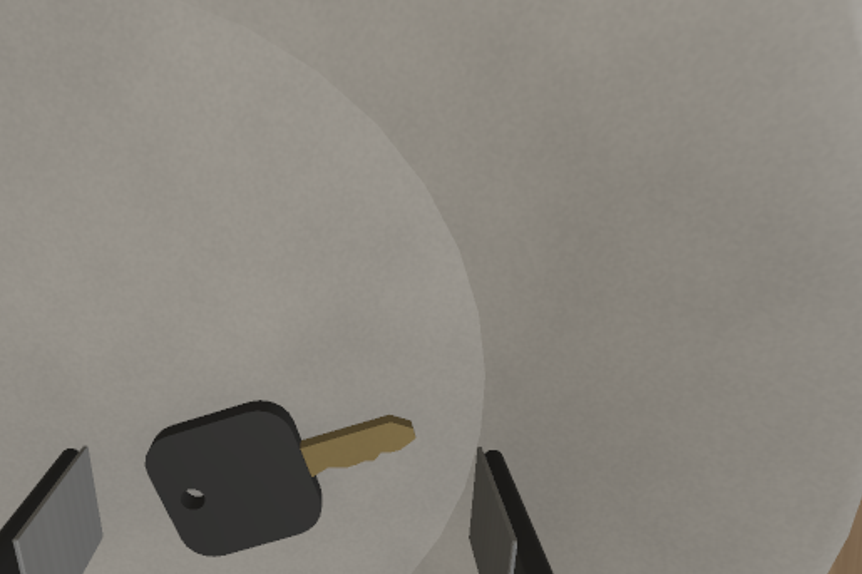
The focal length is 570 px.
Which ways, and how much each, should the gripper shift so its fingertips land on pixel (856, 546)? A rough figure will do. 4 in to the right, 1 in down, 0 in forward
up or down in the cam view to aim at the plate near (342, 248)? up
